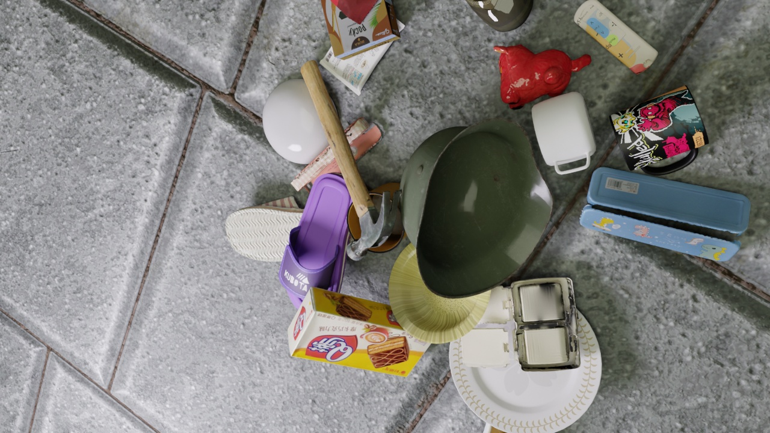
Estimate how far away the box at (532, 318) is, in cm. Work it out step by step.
Opposite edges: (460, 341), (578, 341)
Physical span: about 19.0 cm
Span in pixels = 578 - 460 = 118 px
Focal length: about 550 px
Distance = focal length * physical span / span in pixels = 550 * 19.0 / 118 = 88.6 cm
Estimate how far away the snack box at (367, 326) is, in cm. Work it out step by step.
Opposite edges: (292, 318), (429, 346)
Physical span: about 24.0 cm
Span in pixels = sqrt((429 - 292)^2 + (346 - 318)^2) = 140 px
Distance = focal length * physical span / span in pixels = 550 * 24.0 / 140 = 94.3 cm
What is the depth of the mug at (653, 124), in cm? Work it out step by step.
Opposite edges: (621, 151), (702, 119)
Physical span: about 11.7 cm
Span in pixels = sqrt((702 - 621)^2 + (151 - 119)^2) = 87 px
Distance = focal length * physical span / span in pixels = 550 * 11.7 / 87 = 74.0 cm
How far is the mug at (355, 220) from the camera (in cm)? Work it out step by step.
Opposite edges: (382, 184), (382, 253)
Physical span: about 11.5 cm
Span in pixels = 253 - 184 = 69 px
Distance = focal length * physical span / span in pixels = 550 * 11.5 / 69 = 91.7 cm
